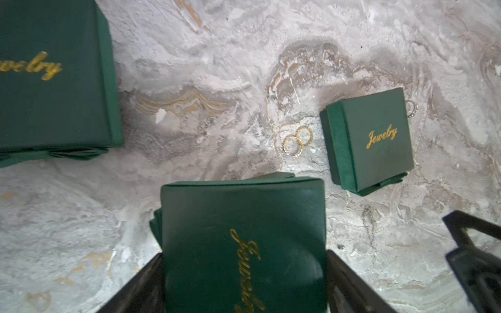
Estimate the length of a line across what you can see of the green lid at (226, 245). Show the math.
Physical size ≈ 7.7 cm
Opposite edges: (161, 247), (325, 242)
Size in pixels = √((325 - 161)² + (247 - 242)²) = 164 px
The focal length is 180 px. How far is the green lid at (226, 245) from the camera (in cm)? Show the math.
Distance = focal length × physical size / size in pixels = 180 × 7.7 / 164 = 8.5 cm
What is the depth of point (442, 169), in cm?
26.1
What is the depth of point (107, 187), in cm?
13.9
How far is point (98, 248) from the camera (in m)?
0.138
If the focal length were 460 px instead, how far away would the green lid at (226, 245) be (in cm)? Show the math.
Distance = focal length × physical size / size in pixels = 460 × 7.7 / 164 = 21.6 cm
